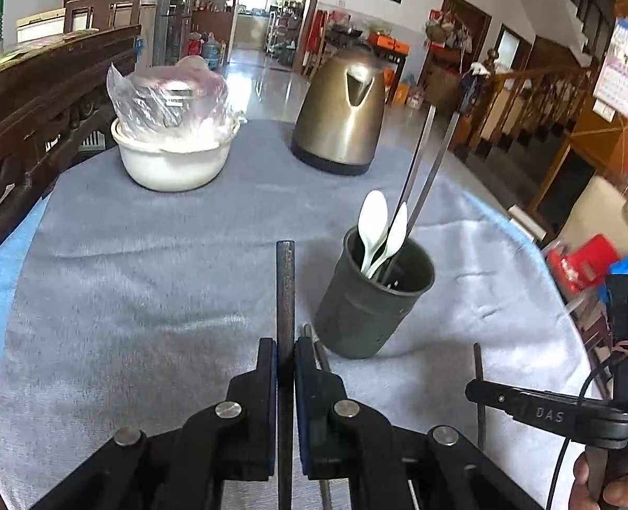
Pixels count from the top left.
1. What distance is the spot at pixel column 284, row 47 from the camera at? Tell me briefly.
159.4 in, roughly.
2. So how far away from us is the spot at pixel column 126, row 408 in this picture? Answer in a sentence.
The spot at pixel column 126, row 408 sits about 7.7 in away.
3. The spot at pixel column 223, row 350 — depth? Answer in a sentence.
The depth is 10.2 in.
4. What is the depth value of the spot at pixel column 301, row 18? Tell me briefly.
Somewhere near 146.5 in.
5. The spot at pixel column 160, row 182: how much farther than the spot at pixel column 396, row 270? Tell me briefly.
About 3.7 in further away.
